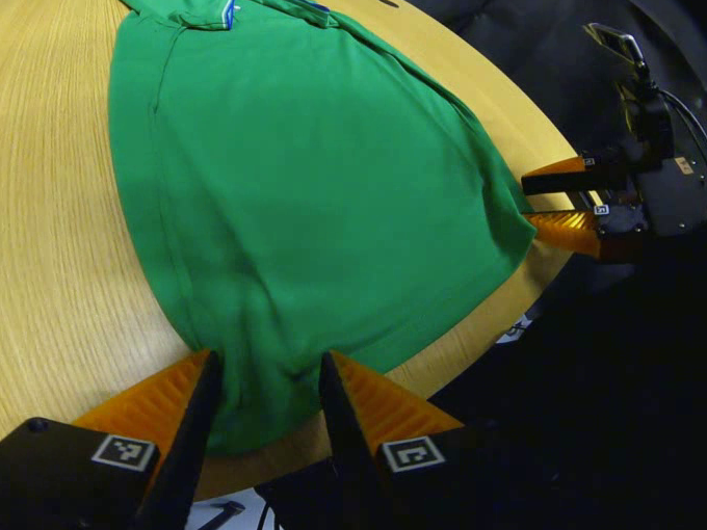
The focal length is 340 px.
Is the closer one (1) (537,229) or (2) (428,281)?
(2) (428,281)

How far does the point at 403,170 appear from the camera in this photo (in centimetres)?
21.2

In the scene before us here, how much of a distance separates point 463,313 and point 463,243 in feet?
0.17

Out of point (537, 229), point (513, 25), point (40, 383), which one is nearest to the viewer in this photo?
point (40, 383)

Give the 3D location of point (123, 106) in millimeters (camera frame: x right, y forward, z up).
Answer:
(-130, 138, 104)

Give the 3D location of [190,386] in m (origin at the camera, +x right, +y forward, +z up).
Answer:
(-0.053, 0.098, -0.050)

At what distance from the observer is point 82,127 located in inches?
4.83

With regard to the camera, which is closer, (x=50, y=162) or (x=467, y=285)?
(x=50, y=162)

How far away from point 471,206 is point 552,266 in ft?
0.39

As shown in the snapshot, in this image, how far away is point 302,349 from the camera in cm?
13.8

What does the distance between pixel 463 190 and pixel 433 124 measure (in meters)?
0.08

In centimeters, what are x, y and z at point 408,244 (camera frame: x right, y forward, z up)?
(3.1, 18.8, 1.2)

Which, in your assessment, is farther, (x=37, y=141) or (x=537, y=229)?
(x=537, y=229)

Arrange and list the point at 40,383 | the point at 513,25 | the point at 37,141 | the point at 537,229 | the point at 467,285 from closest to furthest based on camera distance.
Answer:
the point at 40,383, the point at 37,141, the point at 467,285, the point at 537,229, the point at 513,25

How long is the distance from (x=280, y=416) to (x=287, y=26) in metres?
0.36

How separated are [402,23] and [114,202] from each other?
0.54 m

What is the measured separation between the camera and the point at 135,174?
12.9 centimetres

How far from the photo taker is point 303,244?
156 millimetres

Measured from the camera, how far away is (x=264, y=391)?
124 mm

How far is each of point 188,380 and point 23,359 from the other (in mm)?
74

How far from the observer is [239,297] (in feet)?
0.44

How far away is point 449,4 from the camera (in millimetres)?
630

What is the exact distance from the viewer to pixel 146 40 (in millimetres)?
164
